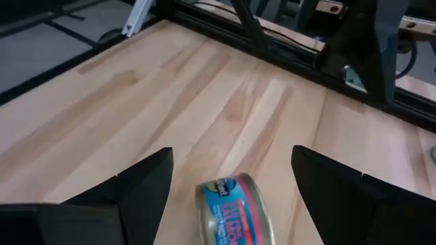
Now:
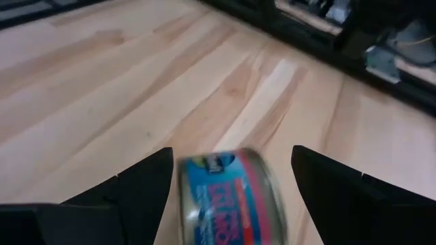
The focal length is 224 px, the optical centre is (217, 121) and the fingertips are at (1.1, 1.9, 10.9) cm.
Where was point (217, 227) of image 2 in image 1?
[227, 233]
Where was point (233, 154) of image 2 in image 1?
[234, 180]
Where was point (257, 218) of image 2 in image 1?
[253, 226]
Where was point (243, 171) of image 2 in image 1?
[242, 192]
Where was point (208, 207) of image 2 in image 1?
[221, 219]
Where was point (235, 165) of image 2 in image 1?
[236, 188]
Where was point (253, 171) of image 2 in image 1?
[248, 192]
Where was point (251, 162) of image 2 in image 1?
[247, 186]
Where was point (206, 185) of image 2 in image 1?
[219, 204]
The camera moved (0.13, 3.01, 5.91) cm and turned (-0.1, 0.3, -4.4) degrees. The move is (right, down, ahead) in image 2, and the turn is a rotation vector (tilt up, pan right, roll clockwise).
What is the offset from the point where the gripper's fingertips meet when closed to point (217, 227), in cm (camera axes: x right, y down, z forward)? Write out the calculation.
Same point in image 1: (227, 233)
Lens distortion: small
Corrected for the turn = (227, 233) rotated by (0.1, -0.3, 4.4) degrees = (217, 233)
Shift in y = 233 - 227 = 6 px, too small to triangulate
Depth ≈ 9.5 cm
Right of the camera = (x - centre x) · depth / focal length = (217 - 217) · 9.5 / 224 = 0.0 cm
Down from the camera = (y - centre y) · depth / focal length = (227 - 121) · 9.5 / 224 = 4.5 cm
From the fingertips = (right, down, depth) - fingertips = (0.0, 4.5, 9.5) - (1.1, 1.9, 10.9) = (-1.1, 2.6, -1.4) cm
Is that point where the fingertips would close? no
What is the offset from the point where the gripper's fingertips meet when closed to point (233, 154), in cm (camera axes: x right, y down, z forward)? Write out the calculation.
Same point in image 1: (234, 180)
Lens distortion: small
Corrected for the turn = (234, 180) rotated by (0.1, -0.3, 4.4) degrees = (228, 181)
Shift in y = 181 - 154 = 27 px
Pixels from centre = 181 - 121 = 60 px
Depth = (focal length · move down - pixels from centre · move ahead) / shift = (224 · 3.01 - 60 · 5.91) / 27 = (674.24 - 354.6) / 27 = 319.64 / 27 = 11.8 cm
Right of the camera = (x - centre x) · depth / focal length = (233 - 217) · 11.8 / 224 = 0.8 cm
Down from the camera = (y - centre y) · depth / focal length = (154 - 121) · 11.8 / 224 = 1.7 cm
From the fingertips = (right, down, depth) - fingertips = (0.8, 1.7, 11.8) - (1.1, 1.9, 10.9) = (-0.3, -0.2, 0.9) cm
Is that point where the fingertips would close? maybe
